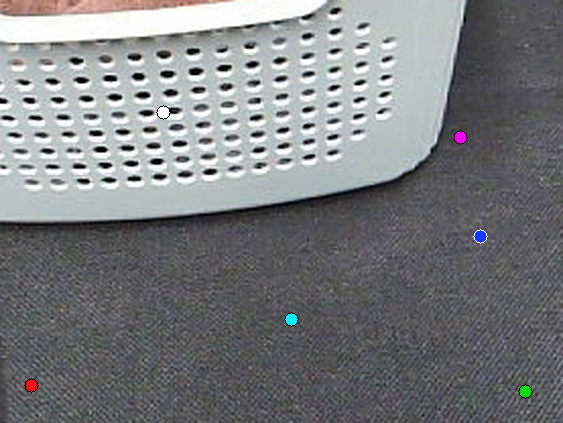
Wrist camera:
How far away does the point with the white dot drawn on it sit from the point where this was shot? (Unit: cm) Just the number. 37
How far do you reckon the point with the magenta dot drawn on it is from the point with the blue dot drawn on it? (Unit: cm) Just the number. 6
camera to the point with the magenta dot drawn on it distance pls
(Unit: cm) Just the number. 45
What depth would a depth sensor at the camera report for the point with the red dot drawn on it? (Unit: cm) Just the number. 39
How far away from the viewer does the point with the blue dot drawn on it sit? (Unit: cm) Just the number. 42
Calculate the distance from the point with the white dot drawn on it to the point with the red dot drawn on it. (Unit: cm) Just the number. 12
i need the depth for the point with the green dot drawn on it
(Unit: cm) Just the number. 38
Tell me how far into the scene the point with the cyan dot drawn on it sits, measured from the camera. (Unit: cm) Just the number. 40
